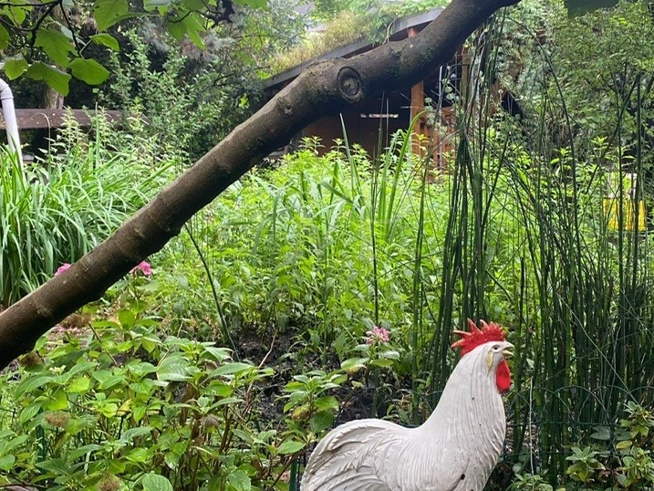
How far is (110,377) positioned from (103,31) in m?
0.71

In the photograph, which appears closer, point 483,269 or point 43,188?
point 483,269

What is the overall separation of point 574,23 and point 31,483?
3.87 m

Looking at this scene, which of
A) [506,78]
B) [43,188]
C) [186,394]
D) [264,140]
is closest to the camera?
[264,140]

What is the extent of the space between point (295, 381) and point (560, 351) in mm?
684

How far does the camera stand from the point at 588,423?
1.74 meters

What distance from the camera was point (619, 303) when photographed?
1.78 meters

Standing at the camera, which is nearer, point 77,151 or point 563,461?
point 563,461

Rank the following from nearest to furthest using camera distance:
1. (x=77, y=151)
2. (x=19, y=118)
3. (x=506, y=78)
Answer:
(x=506, y=78), (x=77, y=151), (x=19, y=118)

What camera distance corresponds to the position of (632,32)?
3.91 metres

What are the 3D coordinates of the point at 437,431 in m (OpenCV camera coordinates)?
(0.20, 0.34, 1.30)

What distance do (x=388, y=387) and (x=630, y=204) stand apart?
0.87 metres

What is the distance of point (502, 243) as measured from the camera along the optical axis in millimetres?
2099

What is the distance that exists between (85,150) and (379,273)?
4.27 m

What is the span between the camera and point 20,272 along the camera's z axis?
3908 mm

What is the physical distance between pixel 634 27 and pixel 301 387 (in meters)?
3.35

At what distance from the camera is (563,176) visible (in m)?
1.82

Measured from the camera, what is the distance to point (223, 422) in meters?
1.63

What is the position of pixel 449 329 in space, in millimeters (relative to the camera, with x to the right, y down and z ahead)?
(307, 211, 1752)

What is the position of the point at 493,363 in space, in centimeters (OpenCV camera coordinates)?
(30, 21, 127)

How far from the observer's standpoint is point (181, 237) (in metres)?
3.33

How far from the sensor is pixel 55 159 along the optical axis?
5.25 meters
